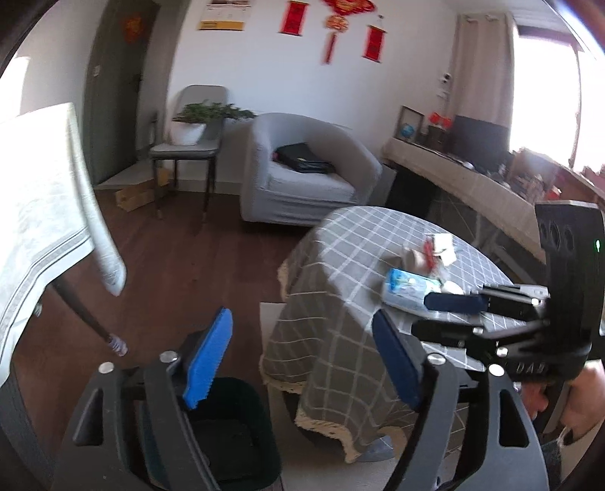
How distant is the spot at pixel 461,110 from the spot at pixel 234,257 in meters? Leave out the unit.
2.06
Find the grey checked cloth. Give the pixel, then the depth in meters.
340,313, 0.24 meters
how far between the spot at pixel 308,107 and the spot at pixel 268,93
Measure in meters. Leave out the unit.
0.31
